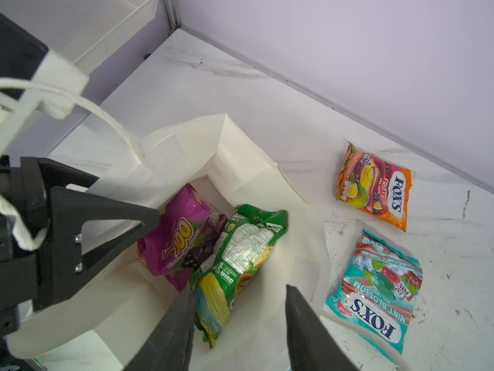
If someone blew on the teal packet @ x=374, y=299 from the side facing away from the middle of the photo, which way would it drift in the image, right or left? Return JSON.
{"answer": "left"}
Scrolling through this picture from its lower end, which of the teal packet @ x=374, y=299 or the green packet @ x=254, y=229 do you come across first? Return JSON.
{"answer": "the teal packet"}
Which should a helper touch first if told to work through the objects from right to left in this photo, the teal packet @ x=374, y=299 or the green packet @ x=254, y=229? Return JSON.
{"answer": "the teal packet"}
